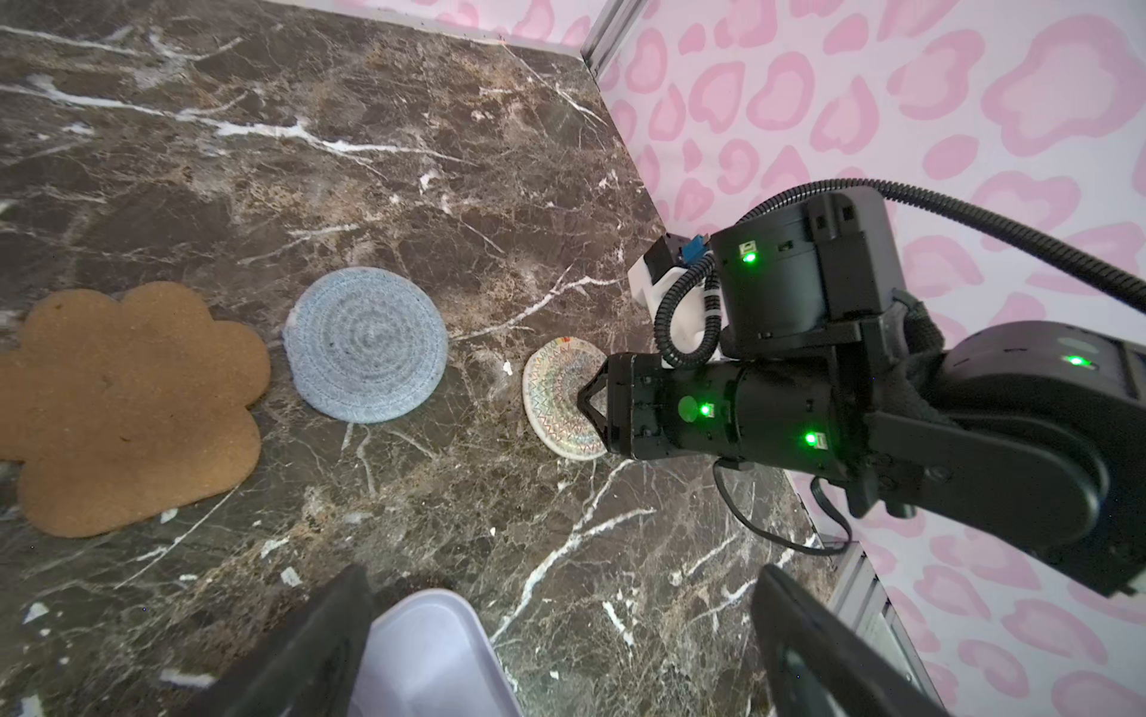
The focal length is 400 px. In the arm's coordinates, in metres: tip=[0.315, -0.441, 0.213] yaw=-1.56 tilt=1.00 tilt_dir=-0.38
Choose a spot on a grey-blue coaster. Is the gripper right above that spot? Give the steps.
Grey-blue coaster: at (364, 332)
Where the gripper would land: (389, 569)
Offset right in the image ≈ -0.040 m
Offset up in the image ≈ 0.141 m
Image right, in the arm's axes = (cos(yaw), sin(yaw)) = (cos(-1.56), sin(-1.56)) = (0.011, -1.000)
Image up, in the arm's axes = (-sin(yaw), cos(yaw)) = (1.000, 0.011)
Move = offset right · image right + offset up · image up = -0.040 · (0.011, -1.000) + 0.141 · (1.000, 0.011) = (0.141, 0.042) m
Goal = tip + move = (0.315, -0.441) + (0.141, 0.042) = (0.456, -0.399) m
Distance to move = √(0.141² + 0.042²) = 0.147 m
Lined up (within 0.02 m)? 0.147 ≥ 0.02, so no
